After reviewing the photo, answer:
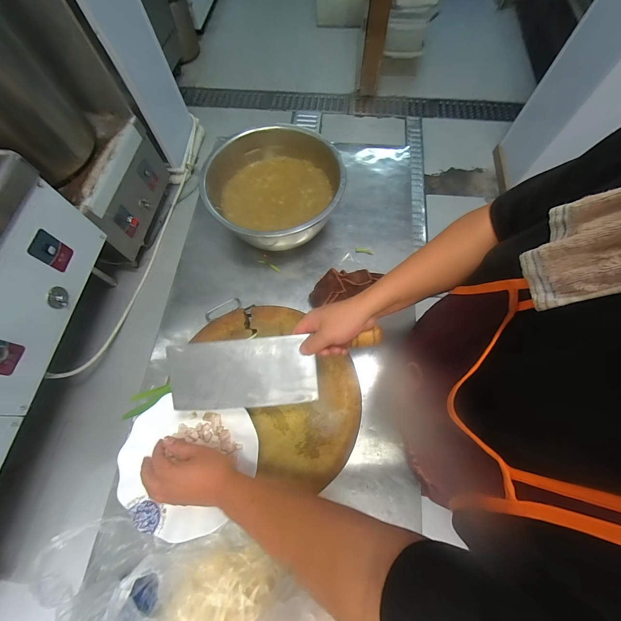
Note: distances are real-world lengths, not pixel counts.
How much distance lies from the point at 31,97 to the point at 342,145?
130.3 centimetres

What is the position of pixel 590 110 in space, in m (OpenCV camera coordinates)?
(1.266, -0.906, 1.300)

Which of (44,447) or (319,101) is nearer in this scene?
(44,447)

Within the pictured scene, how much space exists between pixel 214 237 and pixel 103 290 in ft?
4.04

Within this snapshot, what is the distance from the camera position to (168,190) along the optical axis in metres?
1.91

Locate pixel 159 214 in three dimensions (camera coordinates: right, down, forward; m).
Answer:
(-0.967, -0.615, 1.838)

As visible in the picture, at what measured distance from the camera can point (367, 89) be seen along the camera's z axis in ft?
7.31

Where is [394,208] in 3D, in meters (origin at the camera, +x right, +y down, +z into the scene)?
(0.225, -0.274, 0.772)

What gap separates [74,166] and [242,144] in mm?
1093

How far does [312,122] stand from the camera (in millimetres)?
2185

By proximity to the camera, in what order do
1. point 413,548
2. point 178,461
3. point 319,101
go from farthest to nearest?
point 319,101, point 178,461, point 413,548

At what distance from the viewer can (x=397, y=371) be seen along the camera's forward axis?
0.63m

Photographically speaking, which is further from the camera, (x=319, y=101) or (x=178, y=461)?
(x=319, y=101)

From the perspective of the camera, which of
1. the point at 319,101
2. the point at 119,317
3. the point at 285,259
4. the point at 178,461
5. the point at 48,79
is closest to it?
the point at 178,461

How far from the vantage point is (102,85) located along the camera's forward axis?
1448 millimetres

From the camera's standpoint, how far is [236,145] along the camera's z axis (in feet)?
2.41

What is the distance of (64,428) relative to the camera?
1393 millimetres

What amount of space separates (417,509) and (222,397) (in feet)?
1.38

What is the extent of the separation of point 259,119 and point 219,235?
82.00 inches

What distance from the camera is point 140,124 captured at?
158.4 centimetres

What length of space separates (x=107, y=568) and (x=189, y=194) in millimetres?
1865

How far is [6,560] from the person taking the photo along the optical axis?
47.38 inches

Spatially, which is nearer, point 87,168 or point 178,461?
point 178,461
